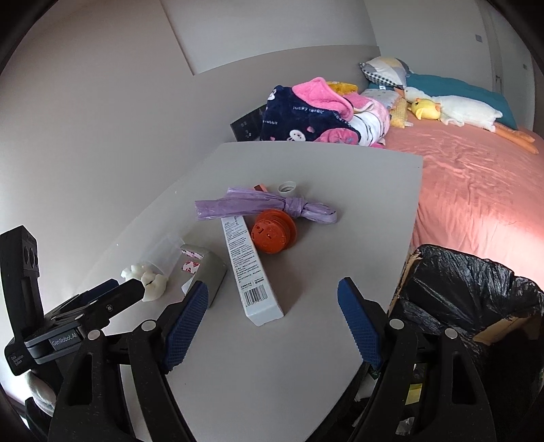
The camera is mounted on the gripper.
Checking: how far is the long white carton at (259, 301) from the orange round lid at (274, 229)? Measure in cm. It's about 6.9 centimeters.
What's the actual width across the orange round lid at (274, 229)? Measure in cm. About 4.4 centimeters, judging by the image.
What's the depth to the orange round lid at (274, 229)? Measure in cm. The orange round lid at (274, 229) sits about 19.7 centimeters away.
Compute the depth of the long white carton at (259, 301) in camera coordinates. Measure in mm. 161 millimeters.
